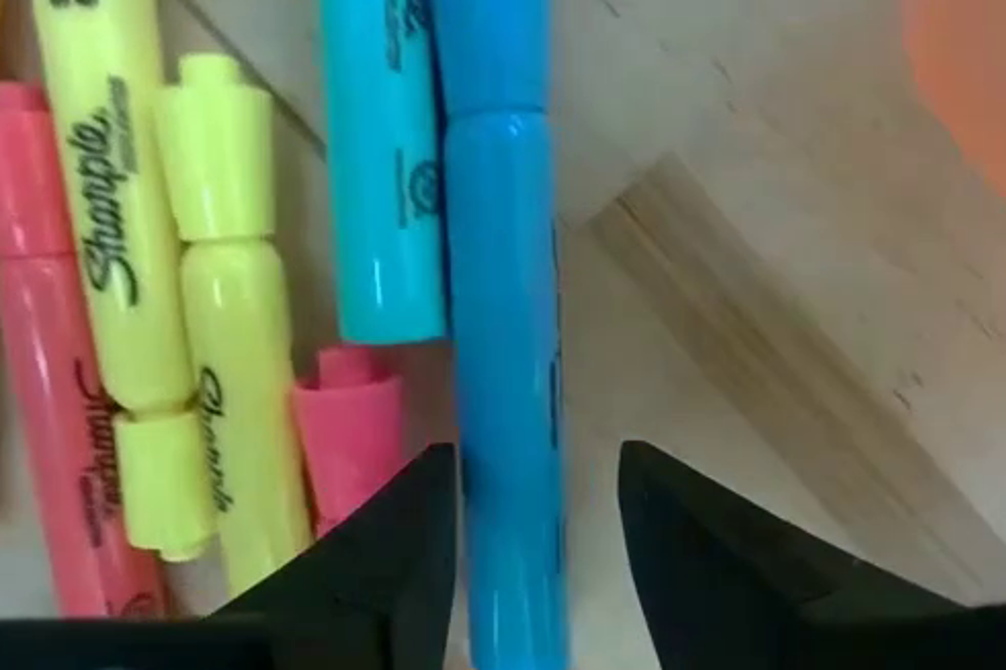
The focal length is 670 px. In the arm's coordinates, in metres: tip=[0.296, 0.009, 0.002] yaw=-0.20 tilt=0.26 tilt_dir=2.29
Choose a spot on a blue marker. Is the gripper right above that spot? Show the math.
Blue marker: at (503, 390)
Going straight down, the gripper lands at: (553, 483)
Offset right in the picture ~ -0.008 m
Offset up in the picture ~ 0.016 m
Picture right, in the arm's axes = (cos(yaw), sin(yaw)) = (cos(-0.20), sin(-0.20)) = (0.980, -0.199)
Picture up, in the arm's axes = (-sin(yaw), cos(yaw)) = (0.199, 0.980)
Move = offset right * picture right + offset up * picture up = -0.008 * (0.980, -0.199) + 0.016 * (0.199, 0.980) = (-0.005, 0.017) m
Target = tip + move = (0.296, 0.009) + (-0.005, 0.017) = (0.291, 0.026) m
Length of the move = sqrt((-0.005)**2 + 0.017**2) = 0.018 m
Lined up (within 0.02 m)? 0.018 < 0.02, so yes
